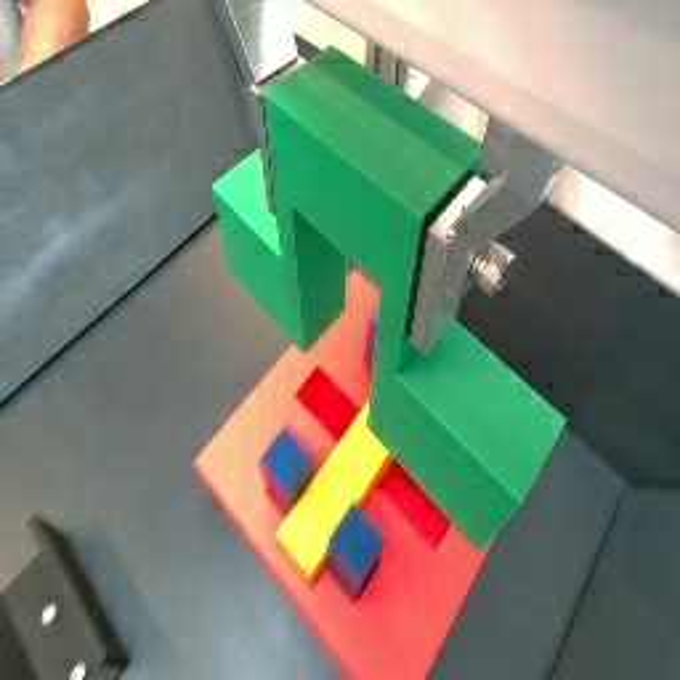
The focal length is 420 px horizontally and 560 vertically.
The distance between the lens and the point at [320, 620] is 12.6 inches.
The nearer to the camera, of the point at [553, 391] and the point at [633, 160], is the point at [633, 160].
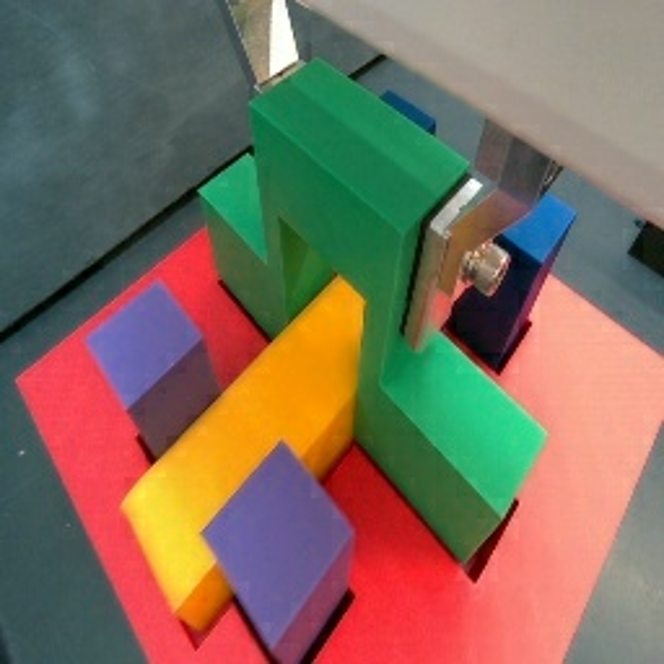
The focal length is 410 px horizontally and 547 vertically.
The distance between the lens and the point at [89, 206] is 11.5 inches.
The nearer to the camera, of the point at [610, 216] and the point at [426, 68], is the point at [426, 68].
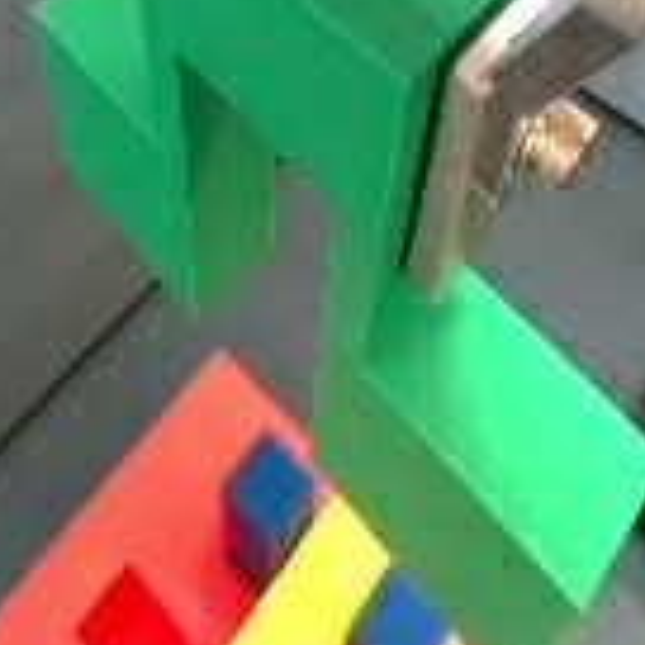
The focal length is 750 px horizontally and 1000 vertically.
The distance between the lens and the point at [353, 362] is 6.4 inches.
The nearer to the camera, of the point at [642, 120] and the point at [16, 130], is the point at [16, 130].
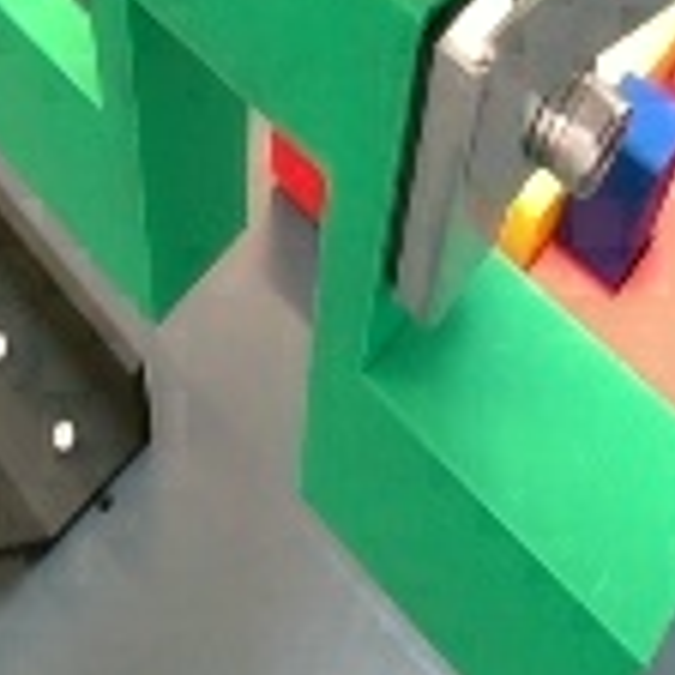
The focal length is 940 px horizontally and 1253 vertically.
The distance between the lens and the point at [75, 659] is 14.8 inches.
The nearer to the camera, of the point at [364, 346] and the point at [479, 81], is the point at [479, 81].
